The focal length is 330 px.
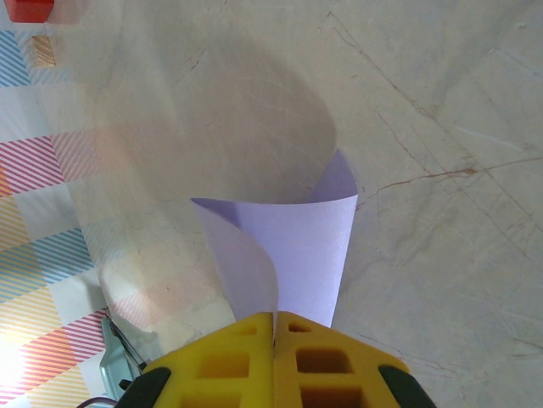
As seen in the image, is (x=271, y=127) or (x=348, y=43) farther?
(x=271, y=127)

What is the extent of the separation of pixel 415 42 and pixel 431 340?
86 mm

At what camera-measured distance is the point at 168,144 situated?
204 millimetres

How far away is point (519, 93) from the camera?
0.224 feet

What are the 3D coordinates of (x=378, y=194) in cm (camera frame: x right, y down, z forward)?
(3.4, -0.3, 10.1)

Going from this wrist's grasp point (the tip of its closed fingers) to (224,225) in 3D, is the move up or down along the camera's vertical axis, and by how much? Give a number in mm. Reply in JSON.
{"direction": "up", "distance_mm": 27}

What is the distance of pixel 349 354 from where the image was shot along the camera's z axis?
0.221 ft

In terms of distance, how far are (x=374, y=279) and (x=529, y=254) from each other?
4.6cm

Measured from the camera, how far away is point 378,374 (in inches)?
2.37

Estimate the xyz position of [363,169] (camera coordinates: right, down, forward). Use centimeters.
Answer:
(3.0, -1.1, 10.3)

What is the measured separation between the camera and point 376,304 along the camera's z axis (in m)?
0.115

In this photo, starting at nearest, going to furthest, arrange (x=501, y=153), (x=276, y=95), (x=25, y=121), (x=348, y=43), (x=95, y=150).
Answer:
(x=501, y=153) < (x=348, y=43) < (x=276, y=95) < (x=95, y=150) < (x=25, y=121)

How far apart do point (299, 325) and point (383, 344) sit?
0.054 meters

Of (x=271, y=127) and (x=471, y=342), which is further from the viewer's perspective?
(x=271, y=127)

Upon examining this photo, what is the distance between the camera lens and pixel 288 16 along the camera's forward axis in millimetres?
107

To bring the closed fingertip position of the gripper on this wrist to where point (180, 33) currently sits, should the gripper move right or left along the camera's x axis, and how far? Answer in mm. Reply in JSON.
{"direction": "left", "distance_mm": 43}

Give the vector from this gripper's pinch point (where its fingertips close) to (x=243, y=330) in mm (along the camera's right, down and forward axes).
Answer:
(-7, -5, -12)

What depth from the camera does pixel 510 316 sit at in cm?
8.3

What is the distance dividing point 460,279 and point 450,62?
56 millimetres

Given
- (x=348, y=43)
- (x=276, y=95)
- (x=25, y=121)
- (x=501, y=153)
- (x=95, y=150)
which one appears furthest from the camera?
(x=25, y=121)

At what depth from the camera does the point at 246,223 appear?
12.1 cm

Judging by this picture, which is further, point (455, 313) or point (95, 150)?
point (95, 150)

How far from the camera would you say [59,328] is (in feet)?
2.046

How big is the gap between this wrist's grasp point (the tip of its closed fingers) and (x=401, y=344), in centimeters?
4.9

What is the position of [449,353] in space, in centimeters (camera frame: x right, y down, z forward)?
(5.5, 4.4, 9.9)

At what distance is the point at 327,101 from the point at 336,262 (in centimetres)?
5.5

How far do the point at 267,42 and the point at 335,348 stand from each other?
101 mm
